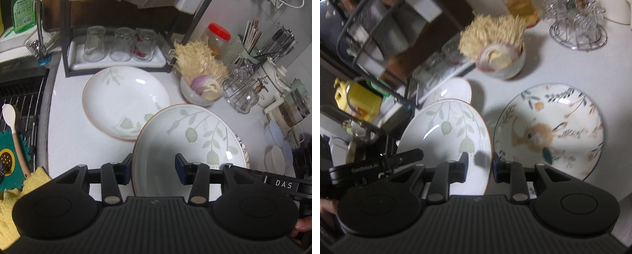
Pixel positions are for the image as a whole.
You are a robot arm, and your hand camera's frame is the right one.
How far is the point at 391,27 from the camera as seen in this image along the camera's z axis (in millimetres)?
258

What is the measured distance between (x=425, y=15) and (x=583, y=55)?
387 millimetres

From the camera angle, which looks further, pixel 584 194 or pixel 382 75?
pixel 382 75

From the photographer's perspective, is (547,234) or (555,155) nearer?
(547,234)

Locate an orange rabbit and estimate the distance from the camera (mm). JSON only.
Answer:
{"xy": [548, 133], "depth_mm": 224}

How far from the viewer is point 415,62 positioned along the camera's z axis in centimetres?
43.7

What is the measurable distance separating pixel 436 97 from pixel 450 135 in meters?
0.260

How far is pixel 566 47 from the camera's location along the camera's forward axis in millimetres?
276

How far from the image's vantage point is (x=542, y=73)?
0.287m

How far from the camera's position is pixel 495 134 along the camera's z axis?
25.4cm

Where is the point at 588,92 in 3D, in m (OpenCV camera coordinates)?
(0.210, -0.054, 0.211)

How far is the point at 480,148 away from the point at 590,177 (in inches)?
7.06

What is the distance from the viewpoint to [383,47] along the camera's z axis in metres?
0.292

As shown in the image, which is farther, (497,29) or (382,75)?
(382,75)

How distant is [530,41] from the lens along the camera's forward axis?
13.55 inches

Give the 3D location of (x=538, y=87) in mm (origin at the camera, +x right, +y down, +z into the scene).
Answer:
(109, -60, 240)

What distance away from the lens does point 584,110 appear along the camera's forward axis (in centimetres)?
19.3

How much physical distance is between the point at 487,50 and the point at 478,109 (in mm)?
139
